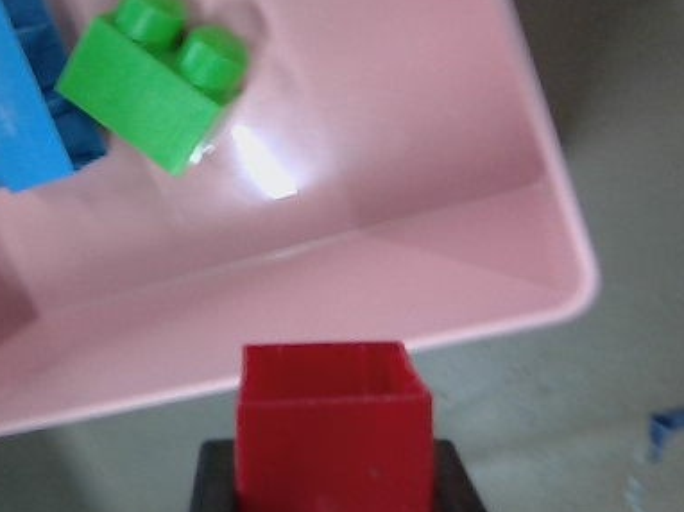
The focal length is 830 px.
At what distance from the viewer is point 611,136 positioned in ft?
1.095

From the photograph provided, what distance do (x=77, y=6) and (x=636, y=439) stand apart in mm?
311

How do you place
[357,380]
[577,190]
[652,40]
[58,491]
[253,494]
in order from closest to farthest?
1. [253,494]
2. [357,380]
3. [652,40]
4. [577,190]
5. [58,491]

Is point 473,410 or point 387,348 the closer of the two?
point 387,348

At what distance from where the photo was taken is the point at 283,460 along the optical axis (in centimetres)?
13.0

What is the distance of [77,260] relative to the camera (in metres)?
0.407

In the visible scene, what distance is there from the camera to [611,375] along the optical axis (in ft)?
1.226

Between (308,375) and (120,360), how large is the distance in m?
0.203

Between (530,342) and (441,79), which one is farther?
(530,342)

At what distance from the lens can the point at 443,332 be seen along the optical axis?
26.2 centimetres

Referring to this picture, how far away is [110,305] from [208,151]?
9.9cm

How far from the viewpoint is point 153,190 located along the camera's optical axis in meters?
0.384

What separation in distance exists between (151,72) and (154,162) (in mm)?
38

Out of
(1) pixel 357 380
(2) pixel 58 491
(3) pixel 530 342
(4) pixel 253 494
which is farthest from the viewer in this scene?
(2) pixel 58 491

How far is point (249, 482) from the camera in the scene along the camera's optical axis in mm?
130

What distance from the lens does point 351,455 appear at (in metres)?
0.130

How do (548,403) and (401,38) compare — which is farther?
(548,403)

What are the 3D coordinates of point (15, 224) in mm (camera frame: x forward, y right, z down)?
(407, -164, -15)

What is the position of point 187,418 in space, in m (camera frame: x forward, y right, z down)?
(0.434, -0.080, 0.084)

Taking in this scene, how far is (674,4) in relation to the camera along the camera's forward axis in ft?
1.019

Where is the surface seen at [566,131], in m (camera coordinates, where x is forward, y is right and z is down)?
(0.336, 0.089, -0.050)

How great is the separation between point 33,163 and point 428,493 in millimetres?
276

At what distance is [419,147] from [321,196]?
49mm
